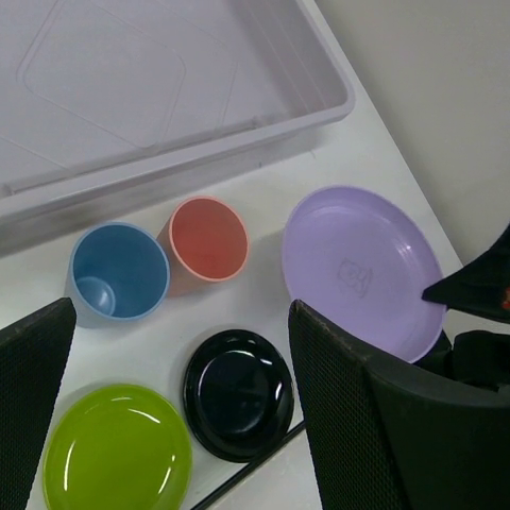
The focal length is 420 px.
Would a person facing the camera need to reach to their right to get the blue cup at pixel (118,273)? Yes
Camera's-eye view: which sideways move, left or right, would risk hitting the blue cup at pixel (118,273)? Left
